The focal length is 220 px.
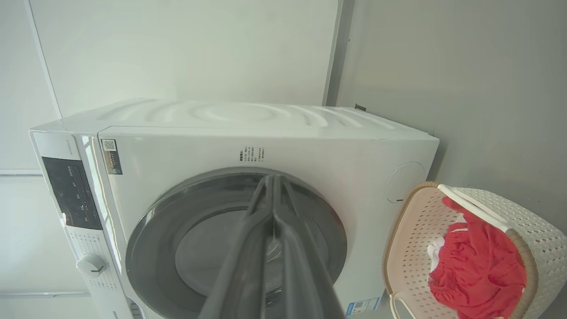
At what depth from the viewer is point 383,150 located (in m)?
0.459

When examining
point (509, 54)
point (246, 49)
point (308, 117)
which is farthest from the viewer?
point (246, 49)

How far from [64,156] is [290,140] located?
0.437 meters

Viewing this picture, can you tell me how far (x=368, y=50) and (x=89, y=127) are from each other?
838 mm

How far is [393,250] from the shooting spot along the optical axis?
1.586 feet

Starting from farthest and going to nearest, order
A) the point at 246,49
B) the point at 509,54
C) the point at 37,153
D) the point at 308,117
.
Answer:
the point at 246,49 → the point at 308,117 → the point at 37,153 → the point at 509,54

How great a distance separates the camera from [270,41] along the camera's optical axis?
0.847 m

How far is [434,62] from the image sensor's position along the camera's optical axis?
19.68 inches

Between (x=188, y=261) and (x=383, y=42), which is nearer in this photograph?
(x=188, y=261)

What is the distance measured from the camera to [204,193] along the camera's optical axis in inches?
16.18

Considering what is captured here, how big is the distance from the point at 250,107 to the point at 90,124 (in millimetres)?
462

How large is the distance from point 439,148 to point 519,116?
6.60 inches

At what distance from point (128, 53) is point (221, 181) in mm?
752

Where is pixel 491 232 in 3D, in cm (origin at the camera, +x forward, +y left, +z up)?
(35.1, -34.4, -9.3)

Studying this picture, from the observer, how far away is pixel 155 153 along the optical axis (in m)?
0.382

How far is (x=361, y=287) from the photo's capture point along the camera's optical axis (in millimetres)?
648

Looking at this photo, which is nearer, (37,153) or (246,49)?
(37,153)

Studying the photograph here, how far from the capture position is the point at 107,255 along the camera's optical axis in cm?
50.0

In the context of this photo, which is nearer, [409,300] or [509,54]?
[509,54]

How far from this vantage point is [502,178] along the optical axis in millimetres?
377

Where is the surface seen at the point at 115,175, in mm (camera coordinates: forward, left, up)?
(388, 302, 3)

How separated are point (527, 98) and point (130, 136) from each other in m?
0.647

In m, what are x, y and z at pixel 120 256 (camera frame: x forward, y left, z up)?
(0.493, 0.374, -0.182)
